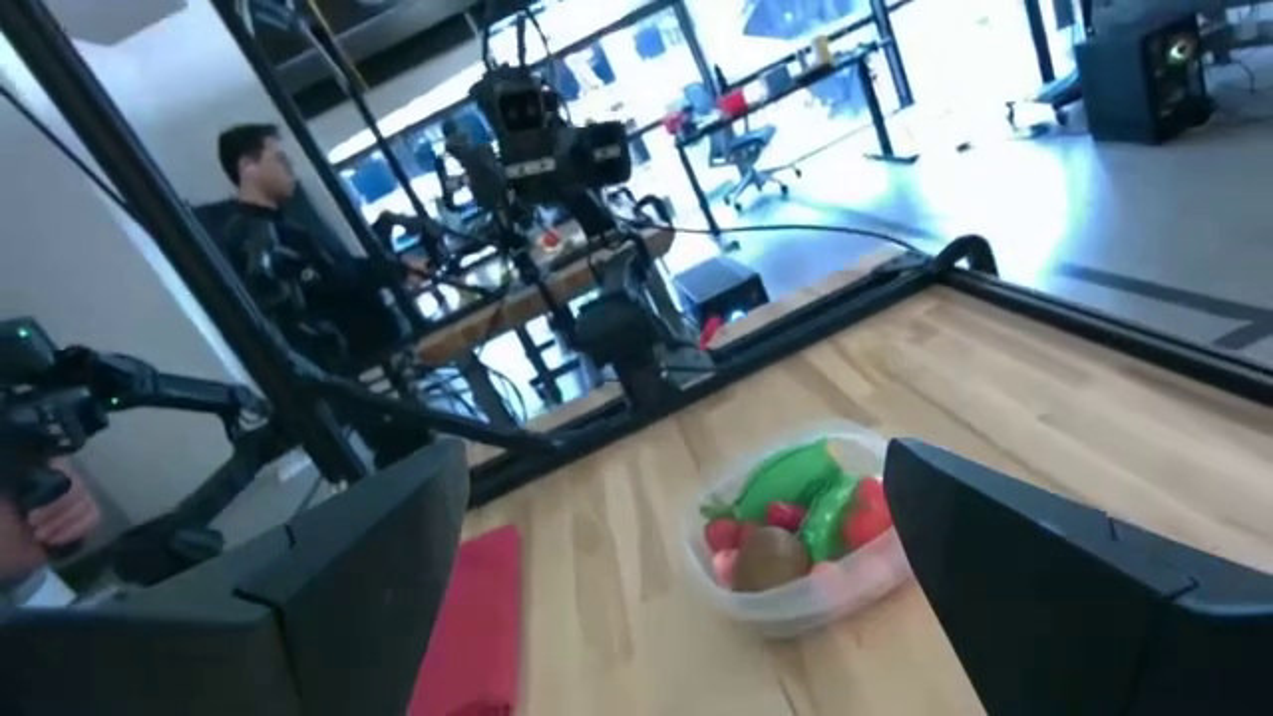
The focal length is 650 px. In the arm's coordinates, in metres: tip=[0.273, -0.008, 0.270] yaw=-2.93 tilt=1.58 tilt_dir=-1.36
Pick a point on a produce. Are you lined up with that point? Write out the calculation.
Produce: at (794, 514)
Spot straight below the gripper: below the picture
Error right in the picture ≈ 0.007 m
Error up in the picture ≈ 0.298 m
Picture right, in the arm's axes = (cos(yaw), sin(yaw)) = (cos(-2.93), sin(-2.93)) = (-0.978, -0.210)
Picture up, in the arm's axes = (-sin(yaw), cos(yaw)) = (0.210, -0.978)
Move = error right * picture right + error up * picture up = 0.007 * (-0.978, -0.210) + 0.298 * (0.210, -0.978) = (0.056, -0.293) m
Target = tip + move = (0.273, -0.008) + (0.056, -0.293) = (0.329, -0.301) m
Distance to move = sqrt(0.056^2 + (-0.293)^2) = 0.298 m
Lined up (within 0.02 m)? 0.298 >= 0.02, so no
